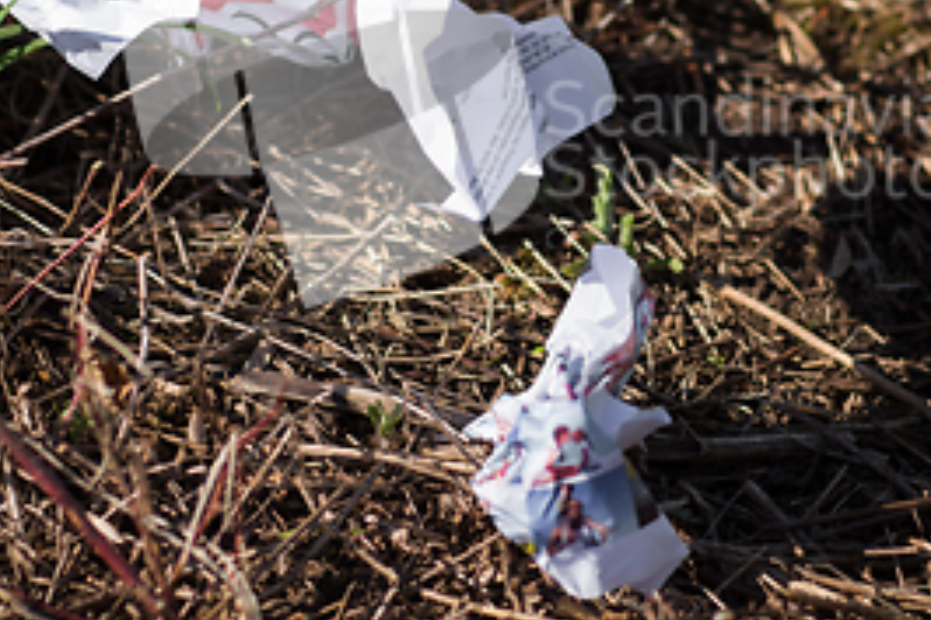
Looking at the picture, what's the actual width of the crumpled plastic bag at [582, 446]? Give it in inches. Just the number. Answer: 3.4
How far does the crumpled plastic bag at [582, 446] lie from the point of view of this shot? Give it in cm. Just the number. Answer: 65.2
